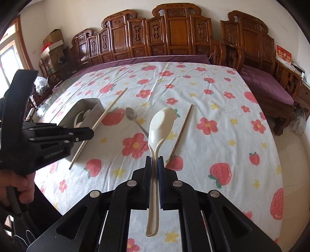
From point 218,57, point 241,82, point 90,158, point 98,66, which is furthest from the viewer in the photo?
point 98,66

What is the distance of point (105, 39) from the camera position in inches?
44.15

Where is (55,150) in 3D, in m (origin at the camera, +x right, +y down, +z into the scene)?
(-0.111, 0.022, 0.098)

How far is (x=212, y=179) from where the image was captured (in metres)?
0.193

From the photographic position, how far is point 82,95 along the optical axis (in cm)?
50.5

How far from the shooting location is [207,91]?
37.2 cm

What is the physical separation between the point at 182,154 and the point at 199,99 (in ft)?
0.667

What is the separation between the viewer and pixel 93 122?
0.315m

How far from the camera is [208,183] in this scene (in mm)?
191

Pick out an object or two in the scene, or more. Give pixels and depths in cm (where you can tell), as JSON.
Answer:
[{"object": "tiled floor", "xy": [294, 154]}, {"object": "white plastic spoon", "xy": [161, 124], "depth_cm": 12.9}, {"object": "white cloth", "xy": [223, 135], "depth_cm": 25.1}]

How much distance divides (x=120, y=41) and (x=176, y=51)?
0.689 m

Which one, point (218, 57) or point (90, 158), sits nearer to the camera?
point (90, 158)

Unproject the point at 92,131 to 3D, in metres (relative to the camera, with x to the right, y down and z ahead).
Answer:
(-0.107, 0.002, 0.187)

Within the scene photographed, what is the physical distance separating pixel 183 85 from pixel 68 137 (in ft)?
1.320

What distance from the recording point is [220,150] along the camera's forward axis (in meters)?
0.229

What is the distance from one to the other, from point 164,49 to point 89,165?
1.281m

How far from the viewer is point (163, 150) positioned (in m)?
0.253

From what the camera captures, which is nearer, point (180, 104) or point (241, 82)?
point (180, 104)
